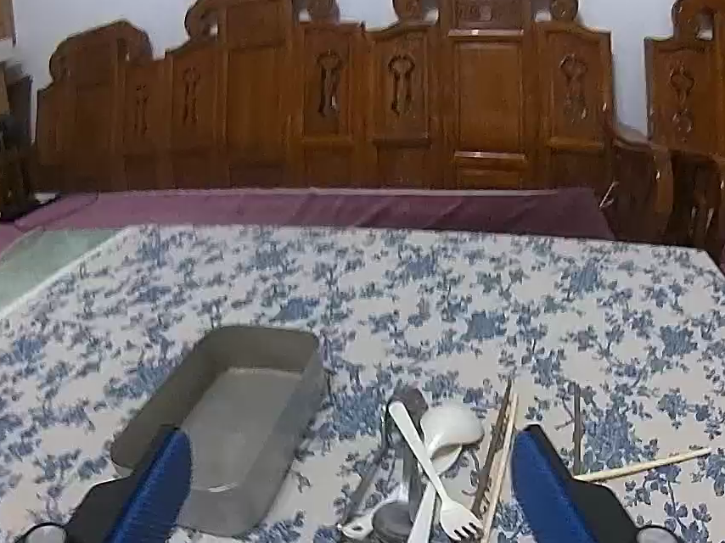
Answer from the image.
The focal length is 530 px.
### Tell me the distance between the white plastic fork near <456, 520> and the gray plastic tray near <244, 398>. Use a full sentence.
A straight line from the white plastic fork near <456, 520> to the gray plastic tray near <244, 398> would be 23.9 cm long.

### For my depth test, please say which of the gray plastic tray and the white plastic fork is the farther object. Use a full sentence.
For the gray plastic tray versus the white plastic fork, the deeper object is the gray plastic tray.

